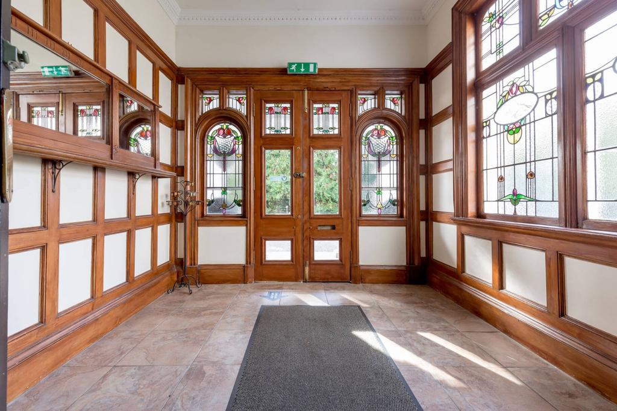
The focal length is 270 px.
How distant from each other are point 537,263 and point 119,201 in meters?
3.83

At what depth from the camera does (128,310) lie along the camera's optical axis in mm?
2807

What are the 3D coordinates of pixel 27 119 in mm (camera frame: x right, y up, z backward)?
(-1720, 525, -1678)

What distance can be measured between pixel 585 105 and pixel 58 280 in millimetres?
4038

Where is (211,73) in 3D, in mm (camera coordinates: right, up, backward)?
(-1405, 1912, -3982)

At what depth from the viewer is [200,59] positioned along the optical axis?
4.03 meters

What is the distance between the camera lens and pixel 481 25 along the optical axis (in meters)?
3.07

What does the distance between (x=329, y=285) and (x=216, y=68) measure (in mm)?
3548

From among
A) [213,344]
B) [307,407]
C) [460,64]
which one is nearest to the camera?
[307,407]

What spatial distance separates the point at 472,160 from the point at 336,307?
88.9 inches

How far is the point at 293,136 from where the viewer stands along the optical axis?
4.06 meters

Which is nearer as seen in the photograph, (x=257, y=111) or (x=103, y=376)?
(x=103, y=376)

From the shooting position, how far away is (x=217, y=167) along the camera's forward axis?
4059 mm

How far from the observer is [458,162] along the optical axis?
3.20m

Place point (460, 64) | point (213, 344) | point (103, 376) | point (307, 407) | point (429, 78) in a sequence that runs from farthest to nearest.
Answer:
1. point (429, 78)
2. point (460, 64)
3. point (213, 344)
4. point (103, 376)
5. point (307, 407)

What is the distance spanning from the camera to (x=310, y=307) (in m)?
3.14

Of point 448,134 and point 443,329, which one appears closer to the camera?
point 443,329

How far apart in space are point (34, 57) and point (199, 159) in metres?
2.32

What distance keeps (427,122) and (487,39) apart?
3.95 ft

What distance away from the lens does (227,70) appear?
3980 mm

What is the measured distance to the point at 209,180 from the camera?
4.04 metres

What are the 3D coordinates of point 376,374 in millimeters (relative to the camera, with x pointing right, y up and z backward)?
(469, -1159, -1881)
